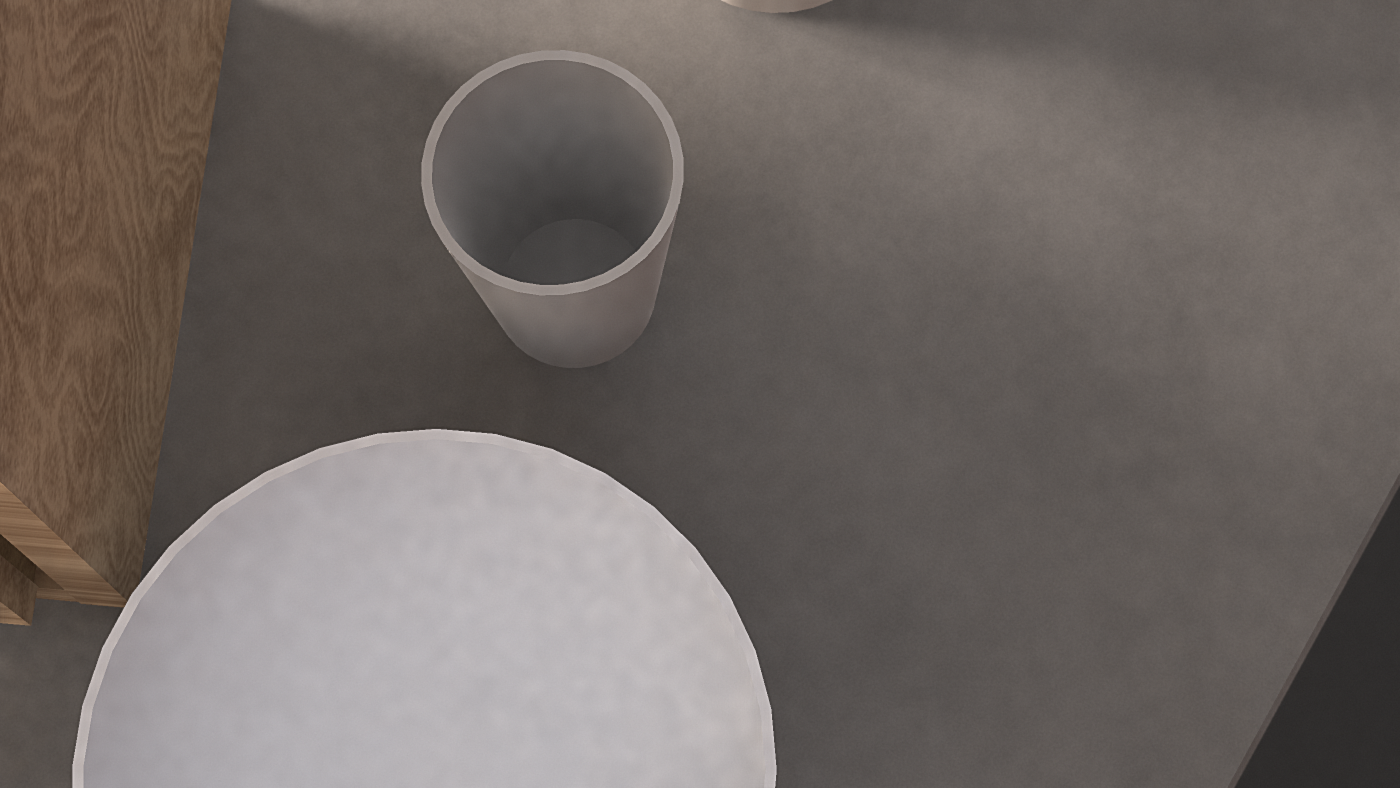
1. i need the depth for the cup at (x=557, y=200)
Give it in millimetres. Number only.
811
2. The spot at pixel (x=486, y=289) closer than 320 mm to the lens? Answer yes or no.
No.
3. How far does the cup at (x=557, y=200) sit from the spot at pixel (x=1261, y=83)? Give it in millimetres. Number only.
230
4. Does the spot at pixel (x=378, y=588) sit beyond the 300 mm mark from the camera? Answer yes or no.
Yes.
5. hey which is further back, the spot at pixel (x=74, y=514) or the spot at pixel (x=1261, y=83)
spot at pixel (x=1261, y=83)
